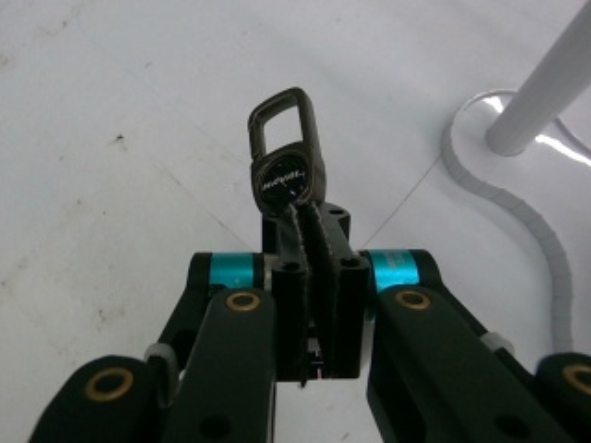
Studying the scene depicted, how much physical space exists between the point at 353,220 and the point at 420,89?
0.297ft

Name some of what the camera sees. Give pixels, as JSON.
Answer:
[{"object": "dark keyring clip", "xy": [287, 157]}]

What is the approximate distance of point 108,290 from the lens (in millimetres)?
231

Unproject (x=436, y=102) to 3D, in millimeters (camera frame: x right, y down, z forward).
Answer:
(83, -70, 244)

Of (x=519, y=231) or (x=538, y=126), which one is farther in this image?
(x=519, y=231)

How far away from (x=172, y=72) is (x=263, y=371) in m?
0.256

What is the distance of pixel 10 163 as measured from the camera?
0.260m

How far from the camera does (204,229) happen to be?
0.770 feet

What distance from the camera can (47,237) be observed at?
243 mm

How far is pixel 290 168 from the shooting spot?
0.425ft

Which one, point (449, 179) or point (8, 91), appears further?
point (8, 91)

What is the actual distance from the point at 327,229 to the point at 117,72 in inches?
9.66

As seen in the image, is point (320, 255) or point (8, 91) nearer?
point (320, 255)

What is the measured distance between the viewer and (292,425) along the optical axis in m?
0.206

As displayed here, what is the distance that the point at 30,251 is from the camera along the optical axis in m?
0.242

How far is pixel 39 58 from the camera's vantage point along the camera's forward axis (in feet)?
0.923

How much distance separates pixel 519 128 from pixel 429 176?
50 mm

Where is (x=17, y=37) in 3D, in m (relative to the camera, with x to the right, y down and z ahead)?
(-0.214, -0.142, 0.289)
